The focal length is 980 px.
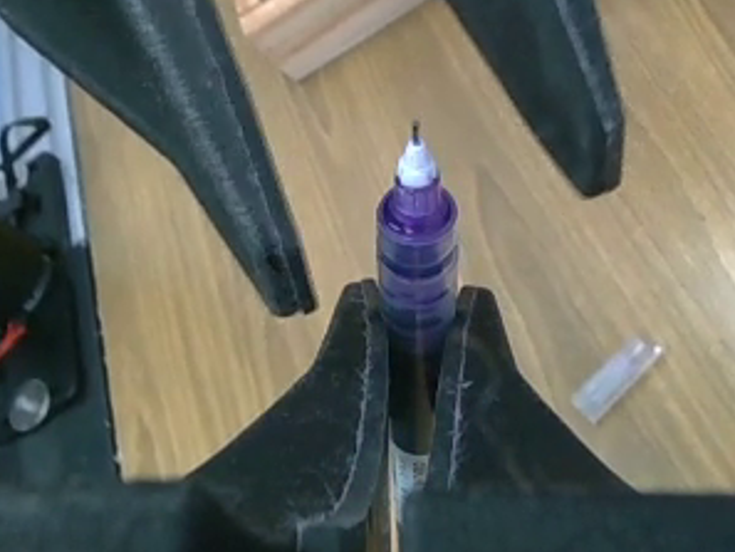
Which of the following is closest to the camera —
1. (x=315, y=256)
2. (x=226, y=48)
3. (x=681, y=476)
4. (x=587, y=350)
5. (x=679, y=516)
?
(x=679, y=516)

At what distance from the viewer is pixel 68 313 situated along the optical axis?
606 mm

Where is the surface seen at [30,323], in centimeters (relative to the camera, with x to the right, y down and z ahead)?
(-20.3, 2.7, 62.0)

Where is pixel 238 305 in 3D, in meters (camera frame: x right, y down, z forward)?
(-0.069, 0.015, 0.546)

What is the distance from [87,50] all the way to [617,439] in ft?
1.046

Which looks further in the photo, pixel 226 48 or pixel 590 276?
pixel 590 276

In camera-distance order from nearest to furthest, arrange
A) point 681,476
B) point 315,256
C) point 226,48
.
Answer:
point 226,48 < point 681,476 < point 315,256

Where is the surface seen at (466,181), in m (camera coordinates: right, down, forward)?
(0.051, -0.048, 0.494)

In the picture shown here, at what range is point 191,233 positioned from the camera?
59.0 cm

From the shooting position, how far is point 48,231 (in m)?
0.648

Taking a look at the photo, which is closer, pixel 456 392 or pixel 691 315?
pixel 456 392

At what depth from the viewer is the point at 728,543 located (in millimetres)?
33

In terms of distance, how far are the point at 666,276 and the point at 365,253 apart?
0.163m

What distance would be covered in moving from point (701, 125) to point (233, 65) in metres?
0.376

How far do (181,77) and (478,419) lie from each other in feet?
0.144

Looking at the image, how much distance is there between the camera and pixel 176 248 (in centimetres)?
59.2

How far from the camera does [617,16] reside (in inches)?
18.86

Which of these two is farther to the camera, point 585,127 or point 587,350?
point 587,350

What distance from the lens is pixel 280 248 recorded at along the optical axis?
9.8cm

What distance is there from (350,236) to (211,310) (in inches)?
3.66

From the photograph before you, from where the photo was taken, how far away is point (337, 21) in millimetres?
553

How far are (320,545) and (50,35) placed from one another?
105 mm

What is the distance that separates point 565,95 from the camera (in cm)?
10.5
